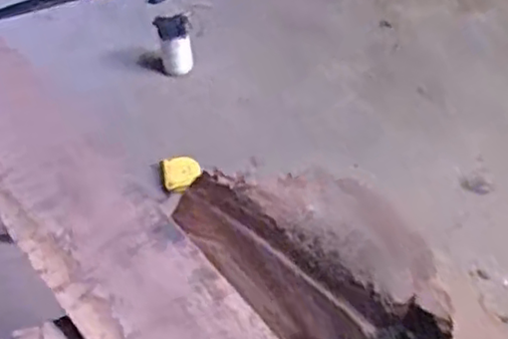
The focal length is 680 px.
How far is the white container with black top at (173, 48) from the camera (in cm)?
121.9
